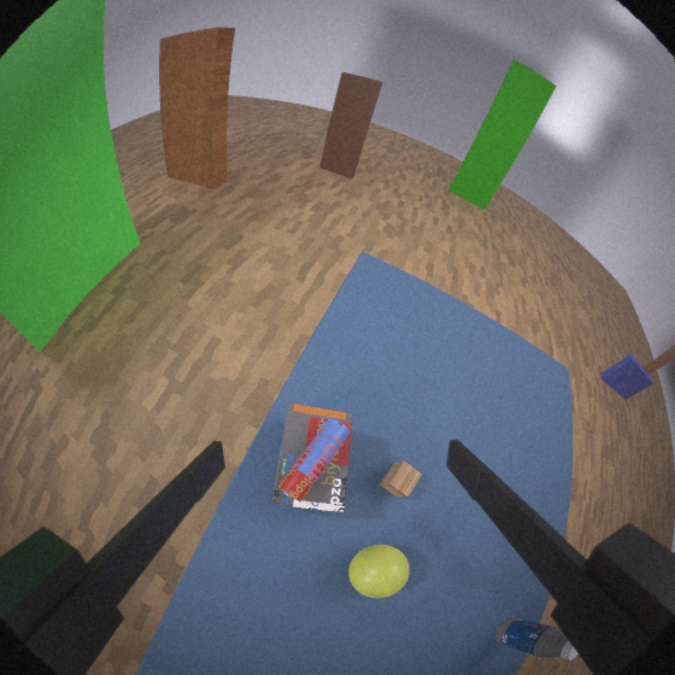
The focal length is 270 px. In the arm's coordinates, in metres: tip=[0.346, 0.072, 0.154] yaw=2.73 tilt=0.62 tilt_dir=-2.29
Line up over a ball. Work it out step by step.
Ball: at (379, 570)
Spot straight below the gripper: (307, 473)
Error right in the picture ≈ 0.063 m
Error up in the picture ≈ -0.090 m
Picture right, in the arm's axes = (cos(yaw), sin(yaw)) = (cos(2.73), sin(2.73)) = (-0.916, 0.400)
Picture up, in the arm's axes = (-sin(yaw), cos(yaw)) = (-0.400, -0.916)
Move = error right × picture right + error up × picture up = 0.063 × (-0.916, 0.400) + (-0.090) × (-0.400, -0.916) = (-0.022, 0.108) m
Target = tip + move = (0.346, 0.072) + (-0.022, 0.108) = (0.324, 0.180) m
Distance to move = √((-0.022)² + 0.108²) = 0.110 m
Lined up already (within 0.02 m)? 0.110 ≥ 0.02, so no
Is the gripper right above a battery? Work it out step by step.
Battery: at (313, 459)
Spot straight below the gripper: (307, 473)
Error right in the picture ≈ 0.005 m
Error up in the picture ≈ 0.011 m
Picture right, in the arm's axes = (cos(yaw), sin(yaw)) = (cos(2.73), sin(2.73)) = (-0.916, 0.400)
Picture up, in the arm's axes = (-sin(yaw), cos(yaw)) = (-0.400, -0.916)
Move = error right × picture right + error up × picture up = 0.005 × (-0.916, 0.400) + 0.011 × (-0.400, -0.916) = (-0.009, -0.008) m
Target = tip + move = (0.346, 0.072) + (-0.009, -0.008) = (0.337, 0.064) m
Distance to move = √((-0.009)² + (-0.008)²) = 0.012 m
Lined up (within 0.02 m)? 0.012 < 0.02, so yes
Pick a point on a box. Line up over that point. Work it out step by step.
Box: at (295, 444)
Spot straight below the gripper: (307, 473)
Error right in the picture ≈ -0.008 m
Error up in the picture ≈ 0.025 m
Picture right, in the arm's axes = (cos(yaw), sin(yaw)) = (cos(2.73), sin(2.73)) = (-0.916, 0.400)
Picture up, in the arm's axes = (-sin(yaw), cos(yaw)) = (-0.400, -0.916)
Move = error right × picture right + error up × picture up = -0.008 × (-0.916, 0.400) + 0.025 × (-0.400, -0.916) = (-0.003, -0.026) m
Target = tip + move = (0.346, 0.072) + (-0.003, -0.026) = (0.343, 0.046) m
Distance to move = √((-0.003)² + (-0.026)²) = 0.026 m
Lined up already (within 0.02 m)? 0.026 ≥ 0.02, so no
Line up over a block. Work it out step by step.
Block: at (400, 479)
Spot straight below the gripper: (307, 473)
Error right in the picture ≈ 0.098 m
Error up in the picture ≈ -0.005 m
Picture right, in the arm's axes = (cos(yaw), sin(yaw)) = (cos(2.73), sin(2.73)) = (-0.916, 0.400)
Picture up, in the arm's axes = (-sin(yaw), cos(yaw)) = (-0.400, -0.916)
Move = error right × picture right + error up × picture up = 0.098 × (-0.916, 0.400) + (-0.005) × (-0.400, -0.916) = (-0.088, 0.044) m
Target = tip + move = (0.346, 0.072) + (-0.088, 0.044) = (0.258, 0.116) m
Distance to move = √((-0.088)² + 0.044²) = 0.098 m
Lined up already (within 0.02 m)? 0.098 ≥ 0.02, so no
